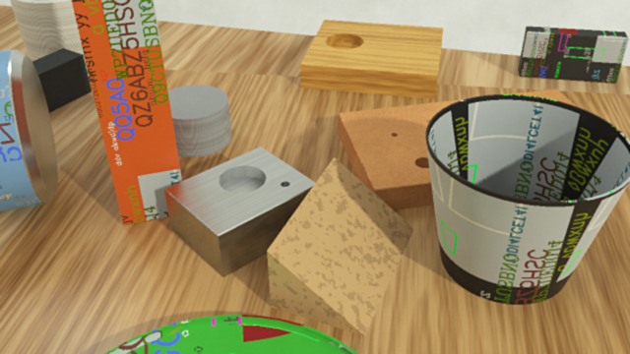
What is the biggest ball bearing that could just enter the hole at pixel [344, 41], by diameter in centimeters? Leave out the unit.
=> 3.0
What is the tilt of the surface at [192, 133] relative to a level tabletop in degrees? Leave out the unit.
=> 90
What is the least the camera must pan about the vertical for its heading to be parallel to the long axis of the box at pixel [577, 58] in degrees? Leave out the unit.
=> 79
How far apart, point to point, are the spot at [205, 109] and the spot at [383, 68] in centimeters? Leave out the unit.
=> 13.8
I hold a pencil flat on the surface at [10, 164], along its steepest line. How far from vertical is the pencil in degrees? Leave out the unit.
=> 4
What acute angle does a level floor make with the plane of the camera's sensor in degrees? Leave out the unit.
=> 55
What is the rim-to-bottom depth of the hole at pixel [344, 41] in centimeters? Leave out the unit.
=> 0.9
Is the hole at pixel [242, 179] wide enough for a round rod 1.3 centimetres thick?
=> Yes.
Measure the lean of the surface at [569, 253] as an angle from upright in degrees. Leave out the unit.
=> 11
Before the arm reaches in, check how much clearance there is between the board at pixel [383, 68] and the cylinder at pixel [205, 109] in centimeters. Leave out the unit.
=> 7.5
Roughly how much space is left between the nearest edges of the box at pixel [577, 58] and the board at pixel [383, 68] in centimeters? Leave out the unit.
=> 6.0
